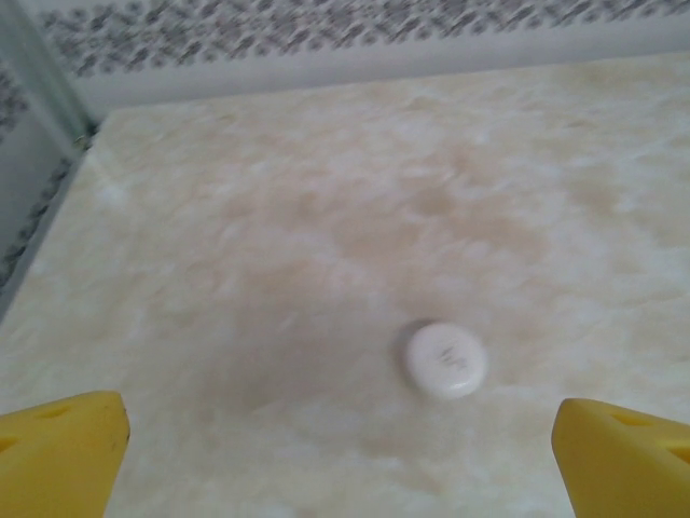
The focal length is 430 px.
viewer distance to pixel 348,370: 28.0 centimetres
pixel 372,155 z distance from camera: 40.9 centimetres
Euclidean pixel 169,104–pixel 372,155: 26.7 centimetres
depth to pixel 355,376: 27.7 centimetres
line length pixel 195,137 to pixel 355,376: 32.1 centimetres
